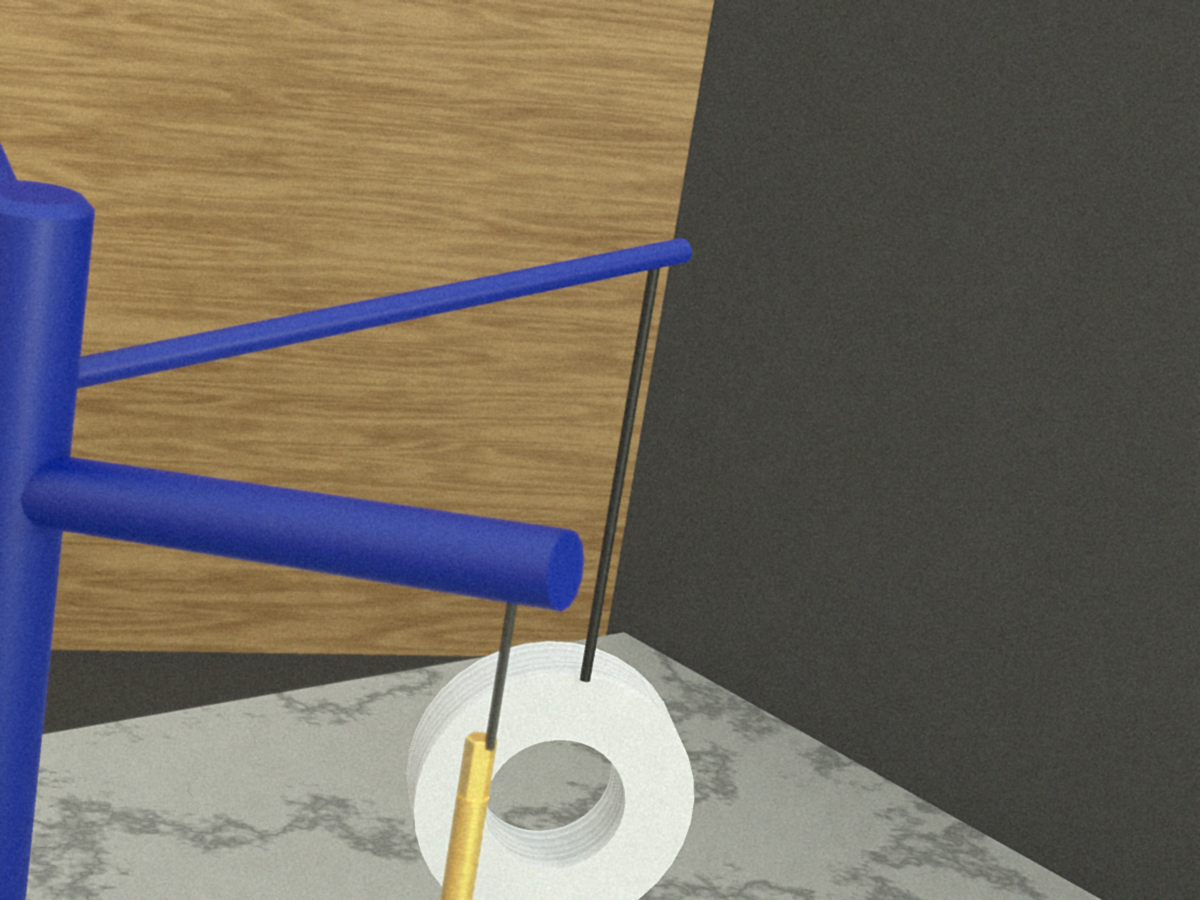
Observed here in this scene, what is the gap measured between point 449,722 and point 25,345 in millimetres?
175

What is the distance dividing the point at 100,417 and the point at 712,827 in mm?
1701

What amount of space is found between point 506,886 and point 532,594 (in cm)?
20.6

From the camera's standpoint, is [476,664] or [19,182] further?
[476,664]

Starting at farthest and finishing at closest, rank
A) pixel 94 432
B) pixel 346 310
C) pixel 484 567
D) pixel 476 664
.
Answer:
pixel 94 432 → pixel 476 664 → pixel 346 310 → pixel 484 567

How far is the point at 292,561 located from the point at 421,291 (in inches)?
3.85

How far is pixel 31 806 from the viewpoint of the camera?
0.440 meters

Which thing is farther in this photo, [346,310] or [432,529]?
[346,310]

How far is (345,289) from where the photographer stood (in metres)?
2.668

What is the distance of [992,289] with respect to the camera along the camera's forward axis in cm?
104.3

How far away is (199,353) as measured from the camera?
17.42 inches

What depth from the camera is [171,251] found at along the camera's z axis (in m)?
2.592

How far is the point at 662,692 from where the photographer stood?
116.4 cm

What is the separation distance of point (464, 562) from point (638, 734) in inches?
7.43

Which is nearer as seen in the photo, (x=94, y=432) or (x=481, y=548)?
(x=481, y=548)

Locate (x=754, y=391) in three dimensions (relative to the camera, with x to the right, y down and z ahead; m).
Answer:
(0.071, -0.027, 1.150)

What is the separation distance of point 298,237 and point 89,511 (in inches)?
88.43

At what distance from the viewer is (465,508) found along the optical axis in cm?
279.9

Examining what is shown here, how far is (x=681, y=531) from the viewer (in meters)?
1.194

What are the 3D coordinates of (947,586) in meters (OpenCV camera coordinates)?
(0.149, 0.059, 1.074)

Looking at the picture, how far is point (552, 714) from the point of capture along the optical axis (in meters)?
0.555

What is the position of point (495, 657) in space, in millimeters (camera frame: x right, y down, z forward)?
(-24, 47, 567)

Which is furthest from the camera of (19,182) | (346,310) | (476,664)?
(476,664)
